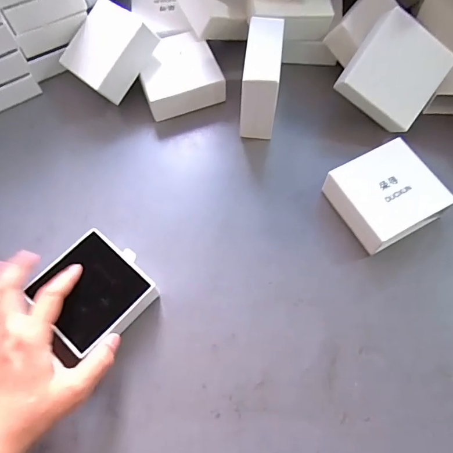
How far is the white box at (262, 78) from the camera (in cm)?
44.3
